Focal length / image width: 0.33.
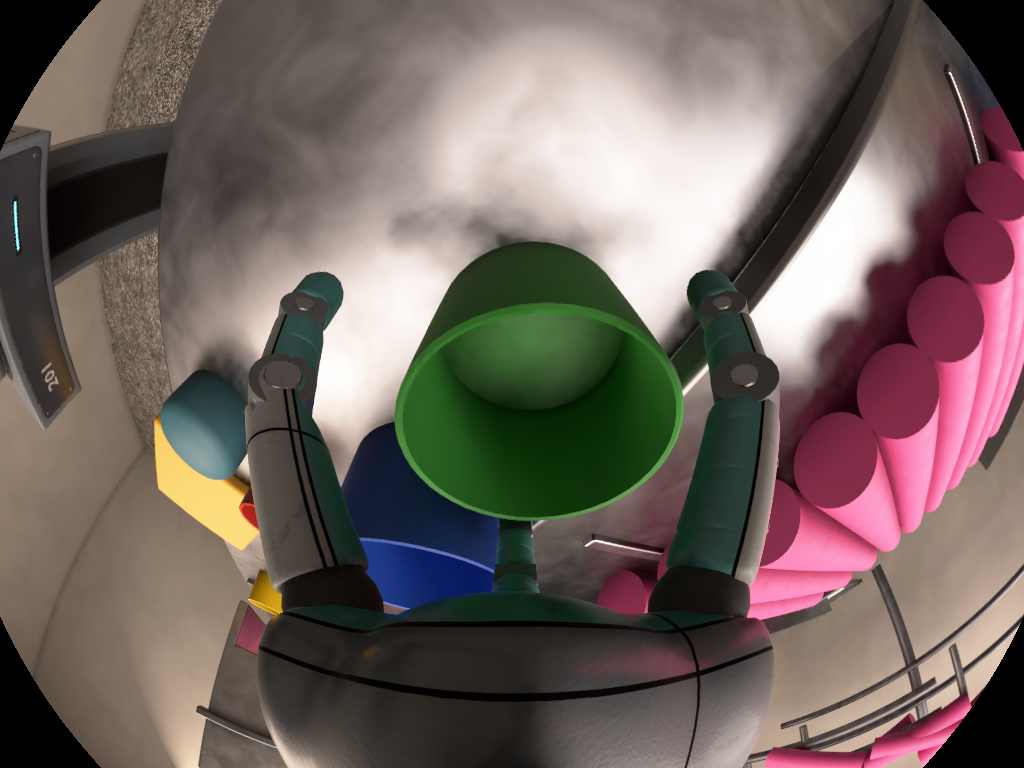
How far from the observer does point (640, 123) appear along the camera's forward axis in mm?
115

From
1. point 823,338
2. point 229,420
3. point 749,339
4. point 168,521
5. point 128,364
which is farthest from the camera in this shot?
point 168,521

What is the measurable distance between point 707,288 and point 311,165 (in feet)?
0.60

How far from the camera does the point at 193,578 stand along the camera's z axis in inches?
52.18

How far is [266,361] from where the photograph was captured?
0.07 meters

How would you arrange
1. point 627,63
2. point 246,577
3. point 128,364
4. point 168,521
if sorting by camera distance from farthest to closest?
point 168,521 → point 128,364 → point 246,577 → point 627,63

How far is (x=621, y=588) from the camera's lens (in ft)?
0.94

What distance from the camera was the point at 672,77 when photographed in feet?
0.32

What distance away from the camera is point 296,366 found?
0.07 meters

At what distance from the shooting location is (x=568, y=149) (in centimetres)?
12.5

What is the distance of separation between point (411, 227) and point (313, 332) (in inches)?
3.47

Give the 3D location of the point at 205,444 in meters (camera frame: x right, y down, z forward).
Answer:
(-0.224, 0.044, 0.173)

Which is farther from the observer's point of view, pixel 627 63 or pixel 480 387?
pixel 480 387

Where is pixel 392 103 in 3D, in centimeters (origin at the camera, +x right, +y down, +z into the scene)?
(-5.4, -12.7, 11.0)

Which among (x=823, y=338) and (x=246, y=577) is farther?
(x=246, y=577)

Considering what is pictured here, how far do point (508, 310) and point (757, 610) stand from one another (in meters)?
0.55

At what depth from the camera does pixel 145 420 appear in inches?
55.42

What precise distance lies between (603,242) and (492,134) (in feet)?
0.24

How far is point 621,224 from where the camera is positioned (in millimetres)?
145

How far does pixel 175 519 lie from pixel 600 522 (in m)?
3.03

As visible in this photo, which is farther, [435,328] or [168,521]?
[168,521]

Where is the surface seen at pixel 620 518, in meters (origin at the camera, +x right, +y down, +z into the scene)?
(0.083, 0.103, 0.236)

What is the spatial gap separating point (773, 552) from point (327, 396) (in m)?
0.34
